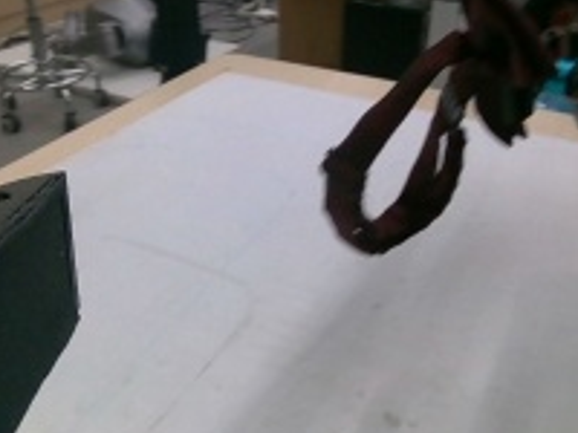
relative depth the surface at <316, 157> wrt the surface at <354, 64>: -180.7 centimeters
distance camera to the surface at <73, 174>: 52.0 centimeters
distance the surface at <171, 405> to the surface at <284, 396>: 5.8 centimeters
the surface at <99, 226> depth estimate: 45.7 centimeters
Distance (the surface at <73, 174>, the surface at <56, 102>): 189.6 centimeters
